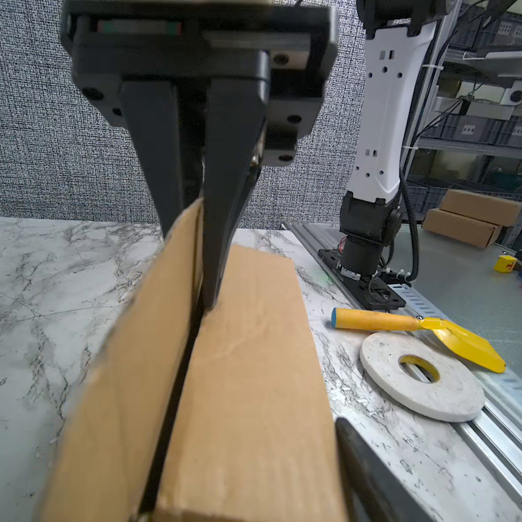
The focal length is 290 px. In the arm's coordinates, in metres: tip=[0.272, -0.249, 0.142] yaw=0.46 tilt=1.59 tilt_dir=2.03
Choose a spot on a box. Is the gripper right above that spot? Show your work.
Box: pixel (250, 383)
Spot straight below the gripper: (235, 437)
Offset right in the image ≈ 0.004 m
Offset up in the image ≈ 0.005 m
Image right, in the arm's axes = (cos(yaw), sin(yaw)) = (cos(0.46), sin(0.46)) = (0.896, 0.444)
Image up, in the arm's axes = (-sin(yaw), cos(yaw)) = (-0.444, 0.896)
Move = offset right * image right + offset up * image up = 0.004 * (0.896, 0.444) + 0.005 * (-0.444, 0.896) = (0.001, 0.006) m
Goal = tip + move = (0.272, -0.249) + (0.001, 0.006) = (0.273, -0.243) m
Distance to move = sqrt(0.001^2 + 0.006^2) = 0.006 m
Lined up (within 0.02 m)? 0.006 < 0.02, so yes
